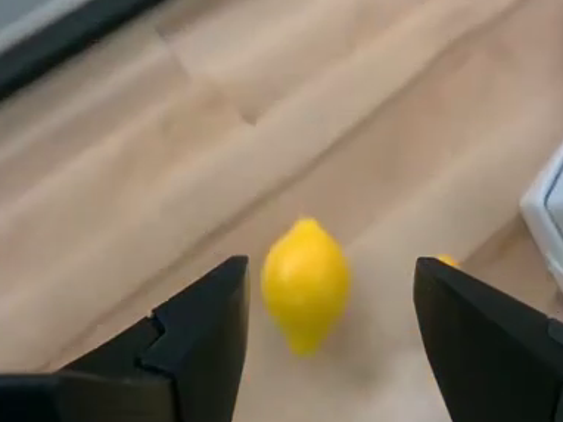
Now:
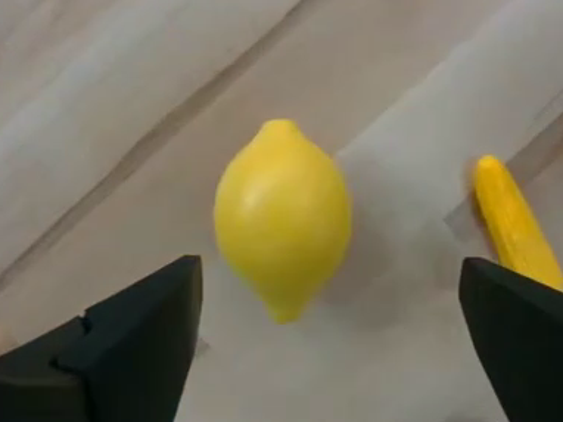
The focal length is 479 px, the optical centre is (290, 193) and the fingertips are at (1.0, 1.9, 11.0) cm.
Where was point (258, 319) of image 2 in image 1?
[286, 357]
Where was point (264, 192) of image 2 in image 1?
[295, 263]
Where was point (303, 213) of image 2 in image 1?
[319, 280]
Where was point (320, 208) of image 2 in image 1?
[329, 277]
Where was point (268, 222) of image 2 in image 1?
[296, 283]
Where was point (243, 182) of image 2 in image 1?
[286, 251]
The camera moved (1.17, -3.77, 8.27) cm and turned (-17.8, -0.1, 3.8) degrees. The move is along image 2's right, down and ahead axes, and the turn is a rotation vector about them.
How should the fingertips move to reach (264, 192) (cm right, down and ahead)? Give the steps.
Match in image 1: (295, 263)
Lens distortion: small
With the camera's turn undone = (295, 263) rotated by (17.8, 0.1, -3.8) degrees = (296, 113)
Disparity in y = 113 − 192 = -79 px
Pixels from centre = 113 − 193 = -80 px
Depth = (focal length × move down − pixels from centre × move ahead) / disparity = (479 × (-3.77) − (-80) × 8.27) / (-79) = (-1805.83 − (-661.6)) / (-79) = -1144.23 / (-79) = 14.5 cm
Right of the camera = (x − centre x) × depth / focal length = (264 − 290) × 14.5 / 479 = -0.8 cm
Down from the camera = (y − centre y) × depth / focal length = (192 − 193) × 14.5 / 479 = 0.0 cm
Offset = (right, down, depth) − fingertips = (-0.8, 0.0, 14.5) − (1.0, 1.9, 11.0) = (-1.8, -1.9, 3.5) cm
Between the fingers? no
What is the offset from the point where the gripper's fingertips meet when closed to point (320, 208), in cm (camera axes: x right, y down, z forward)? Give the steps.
Match in image 1: (329, 277)
Lens distortion: small
With the camera's turn undone = (329, 277) rotated by (17.8, 0.1, -3.8) degrees = (330, 124)
Disparity in y = 124 − 208 = -84 px
Pixels from centre = 124 − 193 = -69 px
Depth = (focal length × move down − pixels from centre × move ahead) / disparity = (479 × (-3.77) − (-69) × 8.27) / (-84) = (-1805.83 − (-570.63)) / (-84) = -1235.2 / (-84) = 14.7 cm
Right of the camera = (x − centre x) × depth / focal length = (320 − 290) × 14.7 / 479 = 0.9 cm
Down from the camera = (y − centre y) × depth / focal length = (208 − 193) × 14.7 / 479 = 0.5 cm
Offset = (right, down, depth) − fingertips = (0.9, 0.5, 14.7) − (1.0, 1.9, 11.0) = (-0.1, -1.4, 3.7) cm
Between the fingers? no
